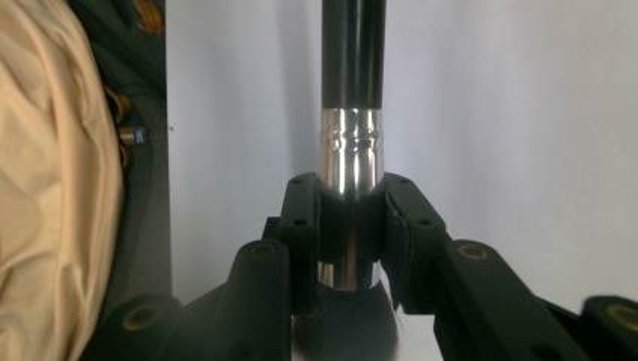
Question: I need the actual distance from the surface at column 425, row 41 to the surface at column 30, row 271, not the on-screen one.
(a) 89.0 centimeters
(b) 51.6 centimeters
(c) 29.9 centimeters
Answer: c

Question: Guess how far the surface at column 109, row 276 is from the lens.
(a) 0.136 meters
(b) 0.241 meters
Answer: b

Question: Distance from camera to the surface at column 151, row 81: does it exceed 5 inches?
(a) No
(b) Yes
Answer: b

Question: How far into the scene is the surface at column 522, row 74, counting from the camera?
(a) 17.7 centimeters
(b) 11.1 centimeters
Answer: a

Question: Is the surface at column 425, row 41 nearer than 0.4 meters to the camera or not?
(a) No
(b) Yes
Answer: b

